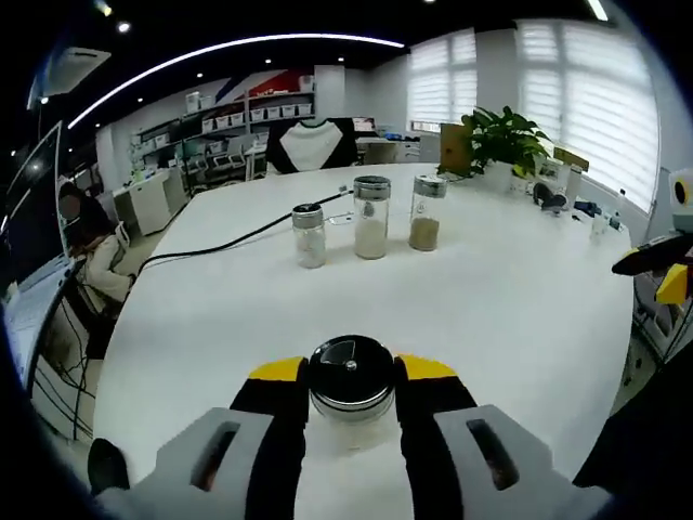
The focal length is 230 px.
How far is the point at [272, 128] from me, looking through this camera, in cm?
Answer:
100.1cm
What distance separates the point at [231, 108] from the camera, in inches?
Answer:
135.2in
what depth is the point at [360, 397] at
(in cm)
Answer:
8.9cm
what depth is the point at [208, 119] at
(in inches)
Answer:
130.2in
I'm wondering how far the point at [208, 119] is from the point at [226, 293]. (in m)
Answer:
5.011m
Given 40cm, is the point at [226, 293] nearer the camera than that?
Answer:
yes
